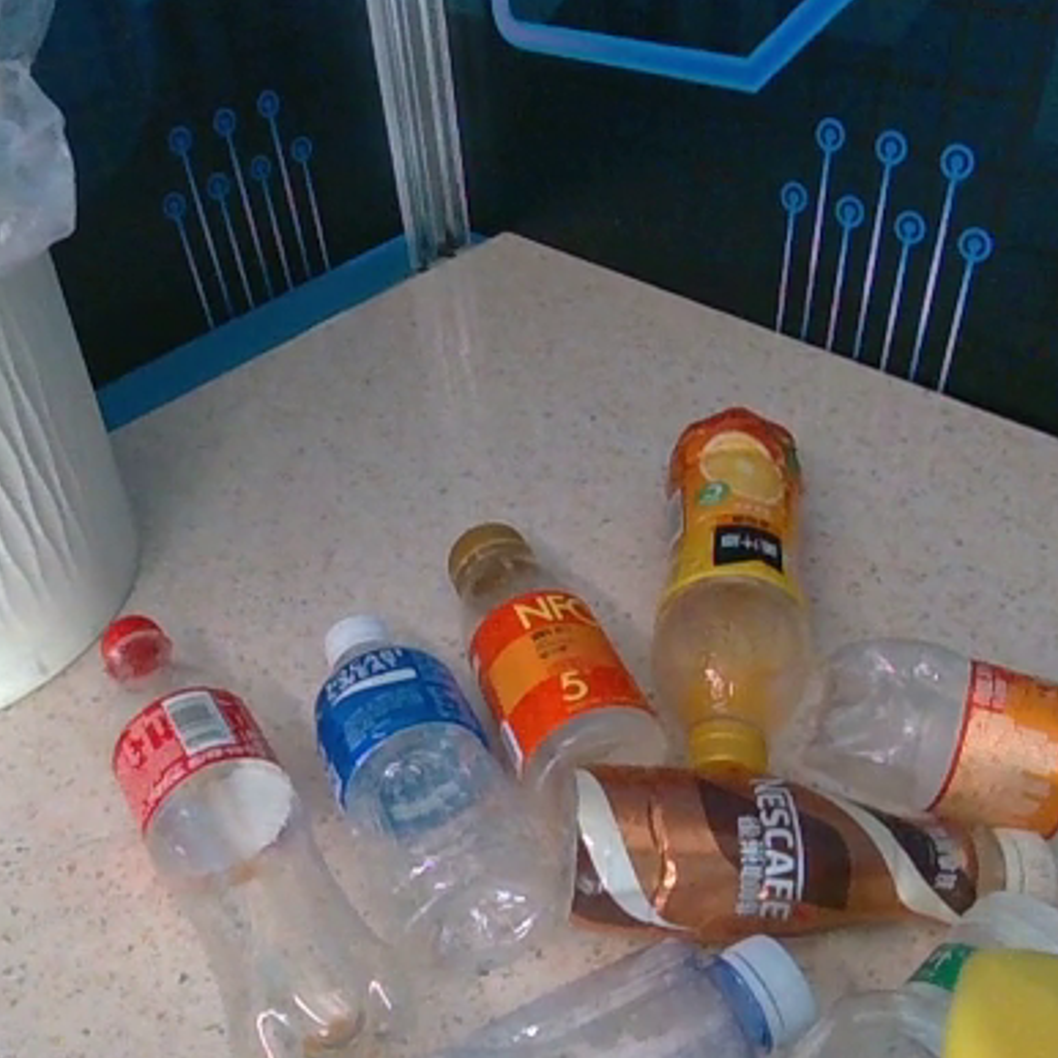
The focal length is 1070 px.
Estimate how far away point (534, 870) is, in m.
0.379
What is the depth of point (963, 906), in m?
0.357
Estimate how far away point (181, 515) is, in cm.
62.7
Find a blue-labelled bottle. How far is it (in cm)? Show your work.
Pixel: (468, 873)
Edges: (328, 680), (516, 949)
Size in pixels = sqrt((516 - 328)**2 + (949 - 680)**2) = 328 px
Physical size ~ 12.5 cm
Depth = focal length * physical size / size in pixels = 1070 * 12.5 / 328 = 40.8 cm
